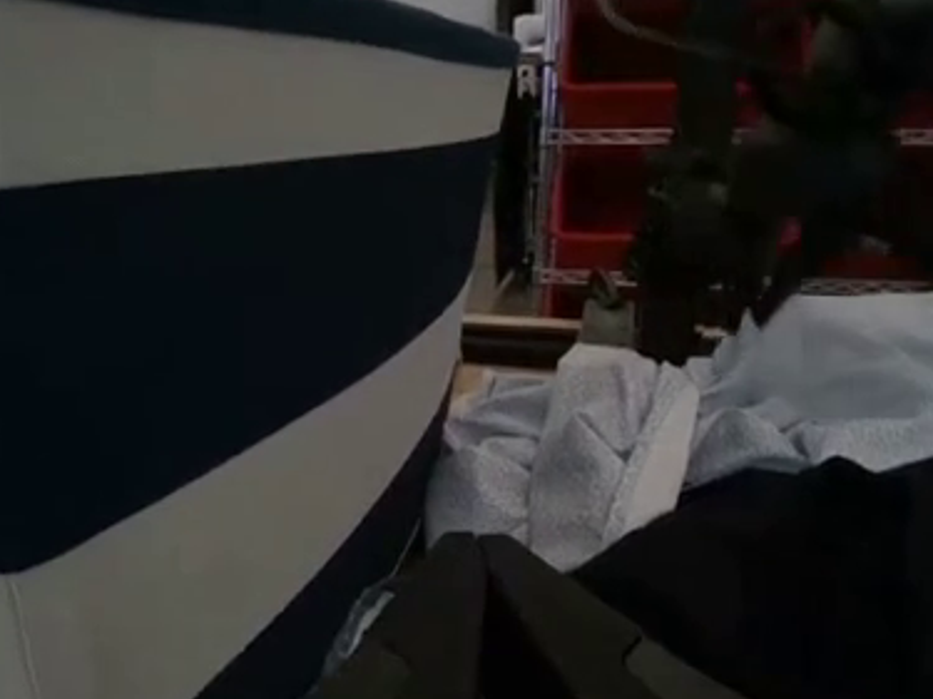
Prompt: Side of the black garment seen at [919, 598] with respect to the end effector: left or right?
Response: right

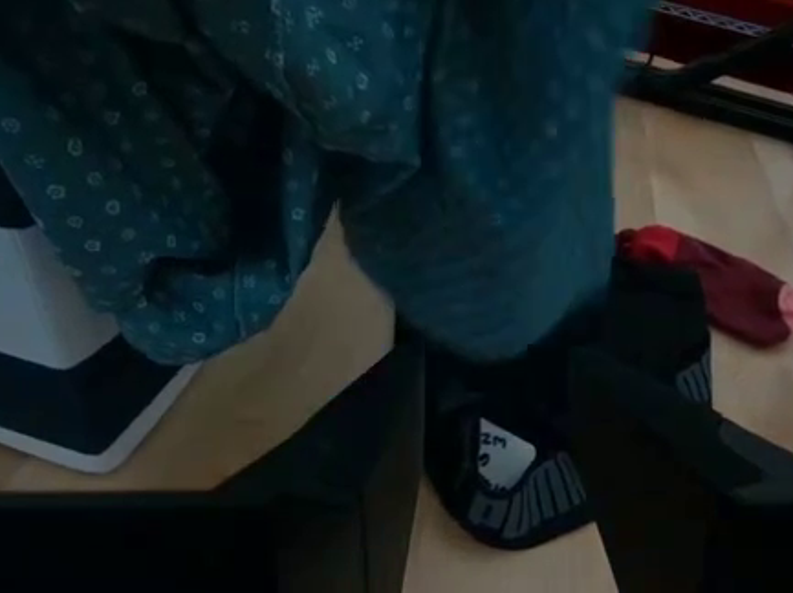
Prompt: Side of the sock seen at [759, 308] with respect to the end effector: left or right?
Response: right

